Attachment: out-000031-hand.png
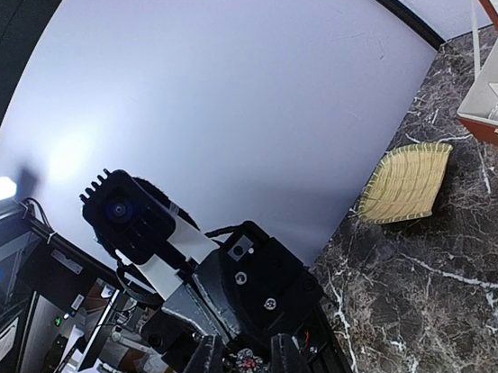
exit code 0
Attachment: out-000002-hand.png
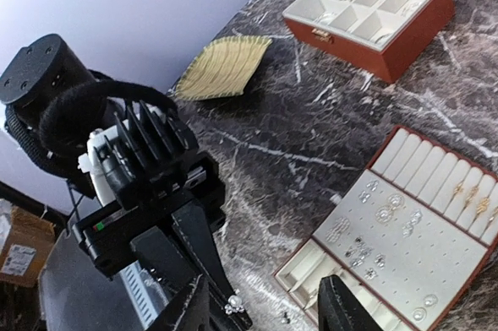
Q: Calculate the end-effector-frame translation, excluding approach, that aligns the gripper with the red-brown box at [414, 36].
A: Right: 7.6 inches, up: 2.9 inches
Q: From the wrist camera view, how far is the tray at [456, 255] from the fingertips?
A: 7.8 inches
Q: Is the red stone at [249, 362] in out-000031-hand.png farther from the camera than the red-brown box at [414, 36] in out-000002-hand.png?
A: No
